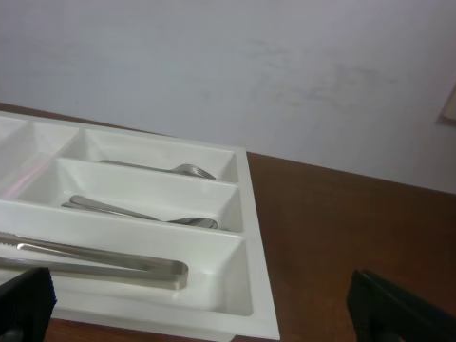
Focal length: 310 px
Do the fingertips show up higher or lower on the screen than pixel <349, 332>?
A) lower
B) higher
B)
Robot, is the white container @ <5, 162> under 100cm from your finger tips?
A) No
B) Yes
B)
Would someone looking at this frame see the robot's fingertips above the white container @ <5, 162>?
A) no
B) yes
A)
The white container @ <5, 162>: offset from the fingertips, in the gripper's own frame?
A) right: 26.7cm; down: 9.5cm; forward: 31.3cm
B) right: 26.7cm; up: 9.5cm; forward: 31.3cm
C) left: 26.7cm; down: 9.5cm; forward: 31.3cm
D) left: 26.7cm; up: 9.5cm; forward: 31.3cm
C)
